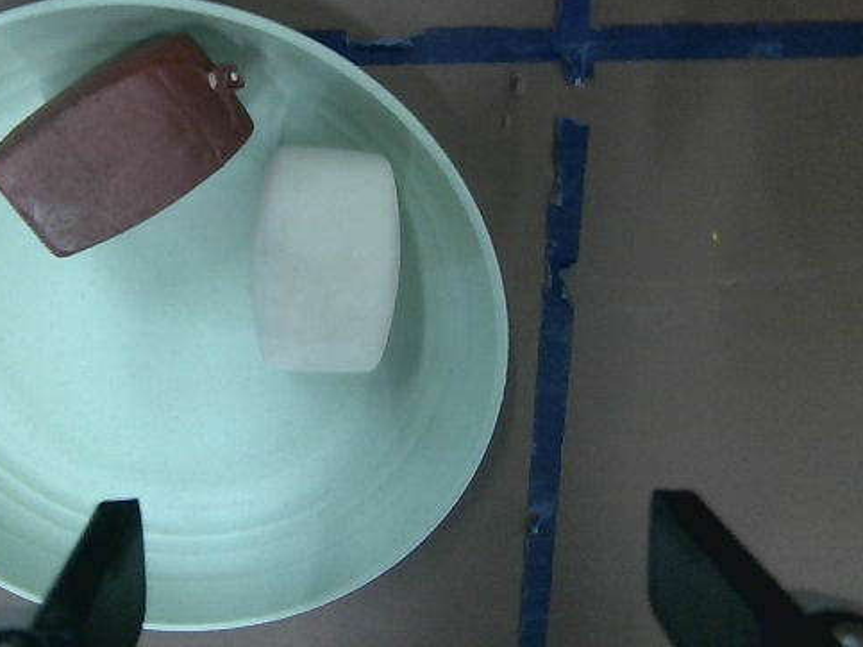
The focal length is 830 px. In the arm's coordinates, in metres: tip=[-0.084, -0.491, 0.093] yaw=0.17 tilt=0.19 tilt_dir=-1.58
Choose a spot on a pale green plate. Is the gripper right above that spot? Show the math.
Pale green plate: pixel (9, 386)
Going straight down, the gripper lands at: (382, 373)
Offset right in the picture ≈ -0.118 m
Offset up in the picture ≈ -0.023 m
Picture right, in the arm's axes = (cos(yaw), sin(yaw)) = (cos(0.17), sin(0.17)) = (0.986, 0.169)
Picture up, in the arm's axes = (-sin(yaw), cos(yaw)) = (-0.169, 0.986)
Move = offset right · picture right + offset up · picture up = -0.118 · (0.986, 0.169) + (-0.023) · (-0.169, 0.986) = (-0.112, -0.043) m
Target = tip + move = (-0.084, -0.491) + (-0.112, -0.043) = (-0.196, -0.534) m
Distance to move = √((-0.112)² + (-0.043)²) = 0.120 m
Lined up (within 0.02 m)? 0.120 ≥ 0.02, so no
